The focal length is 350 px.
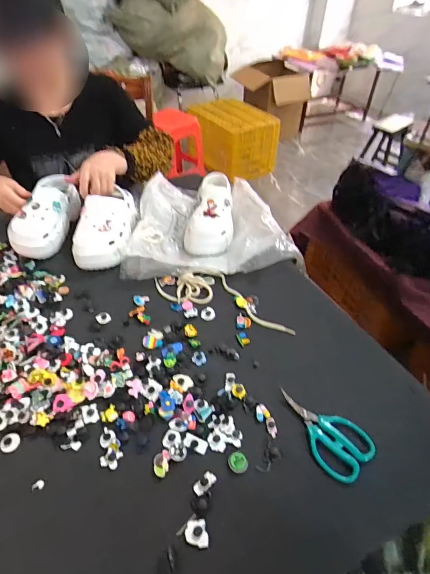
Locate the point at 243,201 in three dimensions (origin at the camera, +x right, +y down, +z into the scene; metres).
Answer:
(0.071, -0.215, 0.879)

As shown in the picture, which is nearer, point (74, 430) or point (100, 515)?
point (100, 515)

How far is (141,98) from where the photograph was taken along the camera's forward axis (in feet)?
4.628

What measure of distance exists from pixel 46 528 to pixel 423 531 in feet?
2.391

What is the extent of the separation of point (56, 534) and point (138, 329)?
32.4cm

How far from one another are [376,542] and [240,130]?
236.8 centimetres

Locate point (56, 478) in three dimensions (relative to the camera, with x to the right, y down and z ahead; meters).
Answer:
(-0.216, 0.261, 0.477)

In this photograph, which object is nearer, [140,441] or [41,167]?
[140,441]

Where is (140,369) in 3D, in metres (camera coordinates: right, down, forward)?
(-0.128, 0.142, 0.601)

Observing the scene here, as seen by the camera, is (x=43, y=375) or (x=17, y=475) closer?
(x=17, y=475)

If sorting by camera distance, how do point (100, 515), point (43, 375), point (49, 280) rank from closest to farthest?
point (100, 515) → point (43, 375) → point (49, 280)

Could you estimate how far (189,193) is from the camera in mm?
936

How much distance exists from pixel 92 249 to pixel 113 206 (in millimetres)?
123

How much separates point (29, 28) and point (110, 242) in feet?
1.958

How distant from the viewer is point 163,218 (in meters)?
0.821

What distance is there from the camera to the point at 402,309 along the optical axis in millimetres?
1408

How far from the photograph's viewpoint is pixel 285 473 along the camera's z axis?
0.488m

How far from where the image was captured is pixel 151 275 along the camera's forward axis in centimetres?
75.1

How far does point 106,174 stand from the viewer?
2.762 feet

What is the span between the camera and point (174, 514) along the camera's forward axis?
0.450 metres

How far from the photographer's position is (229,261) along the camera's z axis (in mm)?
788

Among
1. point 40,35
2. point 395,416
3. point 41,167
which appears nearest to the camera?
point 395,416

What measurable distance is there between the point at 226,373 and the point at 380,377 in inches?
11.66
